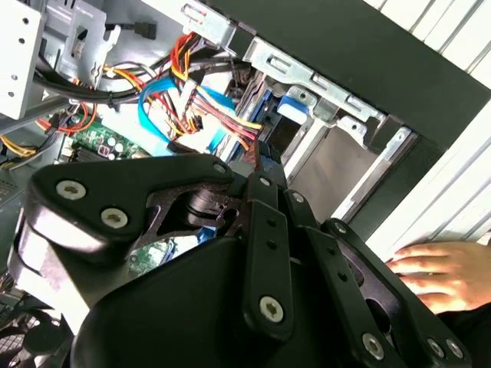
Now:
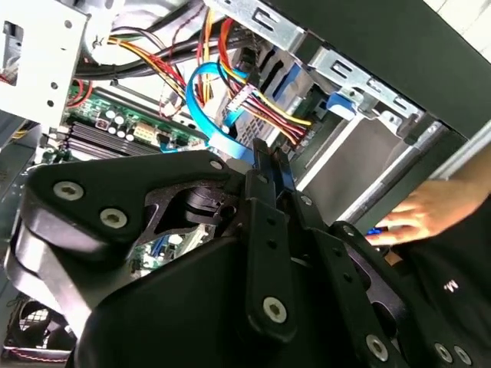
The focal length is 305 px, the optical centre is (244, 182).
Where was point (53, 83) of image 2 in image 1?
[13, 76]
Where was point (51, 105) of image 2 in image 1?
[12, 95]
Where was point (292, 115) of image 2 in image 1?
[246, 120]
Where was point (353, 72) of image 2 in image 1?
[292, 67]
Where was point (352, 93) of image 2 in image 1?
[303, 95]
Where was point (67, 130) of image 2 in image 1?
[70, 153]
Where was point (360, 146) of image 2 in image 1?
[345, 173]
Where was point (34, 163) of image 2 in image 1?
hidden
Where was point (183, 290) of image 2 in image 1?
on the gripper
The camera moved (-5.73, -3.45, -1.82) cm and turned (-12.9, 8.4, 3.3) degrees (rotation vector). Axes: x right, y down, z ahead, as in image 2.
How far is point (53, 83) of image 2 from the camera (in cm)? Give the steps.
In image 1: (13, 76)
Lens distortion: small
With the camera's turn undone = (13, 76) rotated by (12.9, -8.4, -3.3) degrees = (-113, -14)
Disparity in x = -113 - 53 = -166 px
Pixels from centre = -113 - 244 = -357 px
Depth = (focal length * move right - pixels from centre * move ahead) / disparity = (305 * (-5.73) - (-357) * (-1.82)) / (-166) = (-1747.65 - 649.74) / (-166) = -2397.39 / (-166) = 14.4 cm
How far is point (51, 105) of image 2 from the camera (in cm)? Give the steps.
In image 1: (12, 95)
Lens distortion: small
With the camera's turn undone = (12, 95) rotated by (12.9, -8.4, -3.3) degrees = (-107, 13)
Disparity in x = -107 - 51 = -158 px
Pixels from centre = -107 - 244 = -351 px
Depth = (focal length * move right - pixels from centre * move ahead) / disparity = (305 * (-5.73) - (-351) * (-1.82)) / (-158) = (-1747.65 - 638.82) / (-158) = -2386.47 / (-158) = 15.1 cm
